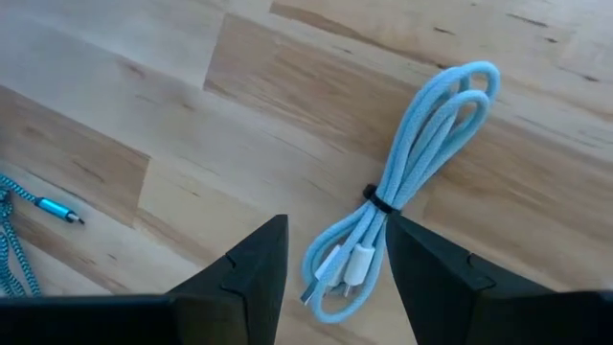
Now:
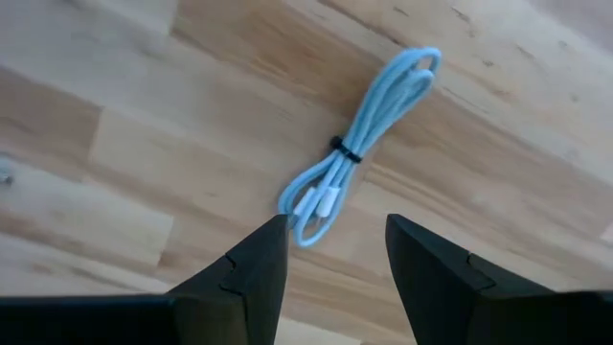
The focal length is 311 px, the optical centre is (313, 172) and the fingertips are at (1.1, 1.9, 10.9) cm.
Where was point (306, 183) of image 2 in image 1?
[332, 241]
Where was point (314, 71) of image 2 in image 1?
[343, 110]
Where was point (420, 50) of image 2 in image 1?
[462, 67]
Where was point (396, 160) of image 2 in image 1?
[455, 215]
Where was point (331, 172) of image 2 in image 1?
[360, 228]
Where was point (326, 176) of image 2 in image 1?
[353, 232]
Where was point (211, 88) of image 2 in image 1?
[240, 137]
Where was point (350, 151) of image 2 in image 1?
[383, 202]
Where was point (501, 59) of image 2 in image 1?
[606, 71]
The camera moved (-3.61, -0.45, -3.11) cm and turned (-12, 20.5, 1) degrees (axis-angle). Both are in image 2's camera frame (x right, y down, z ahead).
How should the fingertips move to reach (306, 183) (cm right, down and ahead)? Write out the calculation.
In image 1: (332, 241)
Lens distortion: small
With the camera's turn undone = (332, 241) rotated by (12, -20.5, -1) degrees = (219, 176)
Parallax in x = 219 − 306 = -87 px
Pixels from centre = 219 − 313 = -94 px
Depth = (focal length × move right − pixels from centre × move ahead) / parallax = (311 × (-3.61) − (-94) × (-3.11)) / (-87) = (-1122.71 − 292.34) / (-87) = -1415.05 / (-87) = 16.3 cm
Right of the camera = (x − centre x) × depth / focal length = (306 − 313) × 16.3 / 311 = -0.4 cm
Down from the camera = (y − centre y) × depth / focal length = (183 − 172) × 16.3 / 311 = 0.6 cm
From the fingertips = (right, down, depth) − fingertips = (-0.4, 0.6, 16.3) − (1.1, 1.9, 10.9) = (-1.5, -1.3, 5.4) cm
Between the fingers? no
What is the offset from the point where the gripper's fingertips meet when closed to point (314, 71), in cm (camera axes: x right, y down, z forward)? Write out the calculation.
In image 1: (343, 110)
Lens distortion: small
With the camera's turn undone = (343, 110) rotated by (12, -20.5, -1) degrees = (226, 35)
Parallax in x = 226 − 314 = -88 px
Pixels from centre = 226 − 313 = -87 px
Depth = (focal length × move right − pixels from centre × move ahead) / parallax = (311 × (-3.61) − (-87) × (-3.11)) / (-88) = (-1122.71 − 270.57) / (-88) = -1393.28 / (-88) = 15.8 cm
Right of the camera = (x − centre x) × depth / focal length = (314 − 313) × 15.8 / 311 = 0.1 cm
Down from the camera = (y − centre y) × depth / focal length = (71 − 172) × 15.8 / 311 = -5.1 cm
From the fingertips = (right, down, depth) − fingertips = (0.1, -5.1, 15.8) − (1.1, 1.9, 10.9) = (-1.0, -7.0, 4.9) cm
Between the fingers? no
